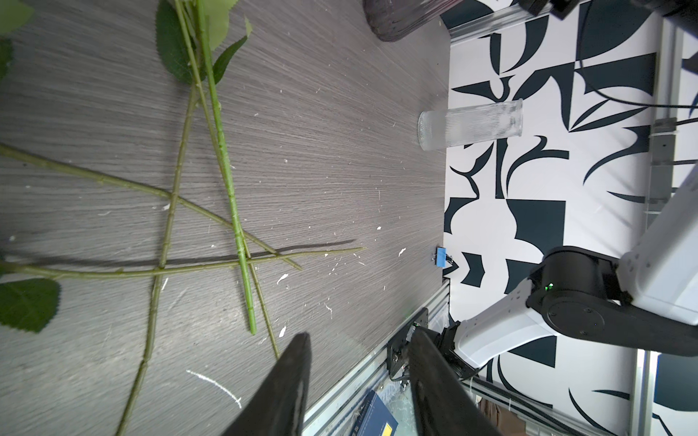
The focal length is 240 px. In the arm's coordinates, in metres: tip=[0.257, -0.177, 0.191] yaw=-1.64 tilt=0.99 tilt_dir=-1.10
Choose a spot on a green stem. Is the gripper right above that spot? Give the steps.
Green stem: at (255, 279)
Spot straight below the gripper: (185, 273)
Offset right in the picture: about 0.066 m
Offset up in the picture: about -0.021 m
Picture right, in the arm's axes = (cos(yaw), sin(yaw)) = (cos(-1.64), sin(-1.64)) = (-0.069, -0.998)
Picture up, in the arm's axes = (-sin(yaw), cos(yaw)) = (0.998, -0.069)
Move = offset right * picture right + offset up * picture up = 0.066 * (-0.069, -0.998) + (-0.021) * (0.998, -0.069) = (-0.026, -0.064) m
Goal = tip + move = (0.257, -0.177) + (-0.026, -0.064) = (0.231, -0.241) m
Length of the move = sqrt((-0.026)^2 + (-0.064)^2) = 0.069 m
Lined up (within 0.02 m)? 0.069 >= 0.02, so no
